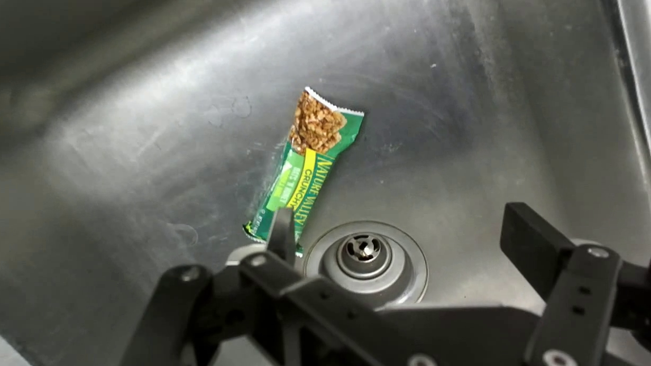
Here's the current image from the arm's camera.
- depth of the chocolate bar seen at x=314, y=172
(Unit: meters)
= 0.310
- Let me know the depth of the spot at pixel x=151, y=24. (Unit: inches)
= 10.7
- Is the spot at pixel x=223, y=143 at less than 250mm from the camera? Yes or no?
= No
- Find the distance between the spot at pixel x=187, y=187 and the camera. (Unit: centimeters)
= 32.8
